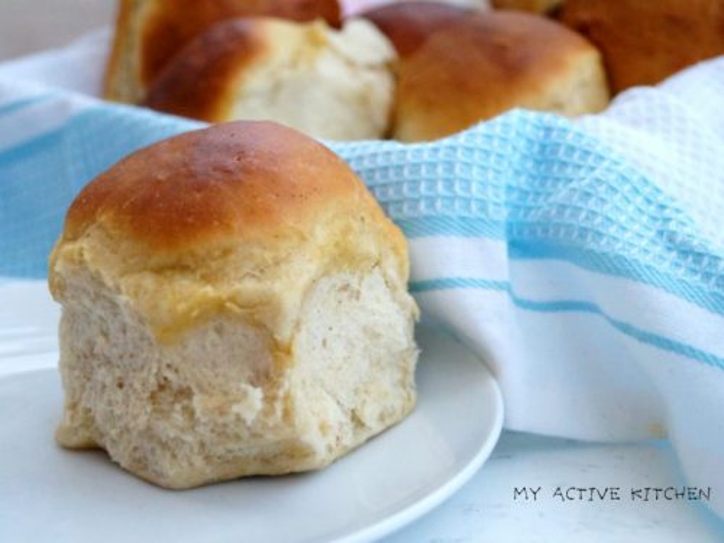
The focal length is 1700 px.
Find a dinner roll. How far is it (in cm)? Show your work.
Position in the image: (232, 310)
Endpoints: (61, 351), (406, 264)
Span in the image = sqrt((406 - 61)^2 + (351 - 264)^2) = 356 px
Actual span ≈ 7.0 cm
Depth = focal length * actual span / span in the image = 1700 * 7.0 / 356 = 33.4 cm
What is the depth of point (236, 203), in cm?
33.3
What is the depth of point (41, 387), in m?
0.372
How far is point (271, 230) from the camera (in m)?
0.331
